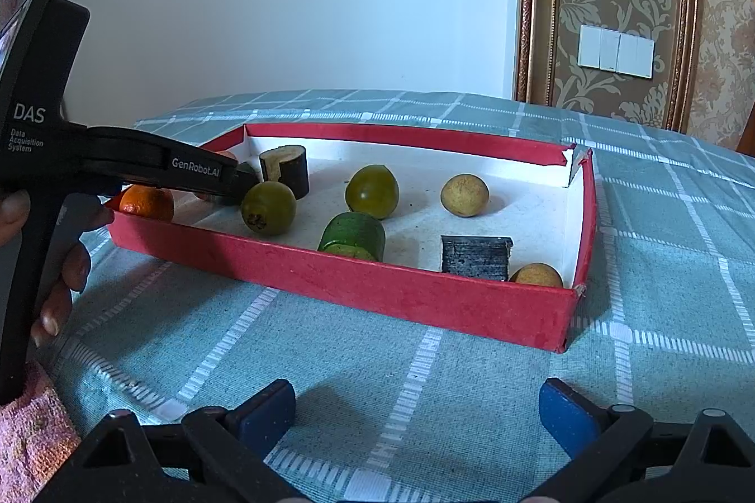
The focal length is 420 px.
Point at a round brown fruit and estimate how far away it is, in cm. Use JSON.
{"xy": [464, 194], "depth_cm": 25.5}
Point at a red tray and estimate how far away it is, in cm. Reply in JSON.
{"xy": [528, 315], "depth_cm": 16.6}
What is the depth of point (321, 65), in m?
0.81
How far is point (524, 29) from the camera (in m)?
0.67
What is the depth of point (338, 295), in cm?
19.4
